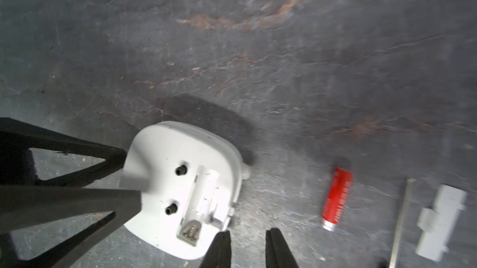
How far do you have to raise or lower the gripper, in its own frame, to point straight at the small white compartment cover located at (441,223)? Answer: 4.0cm down
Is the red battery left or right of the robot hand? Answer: right
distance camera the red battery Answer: 15.4cm
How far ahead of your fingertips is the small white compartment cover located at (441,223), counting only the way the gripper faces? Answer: 4.9cm
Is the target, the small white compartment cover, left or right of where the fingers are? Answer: right
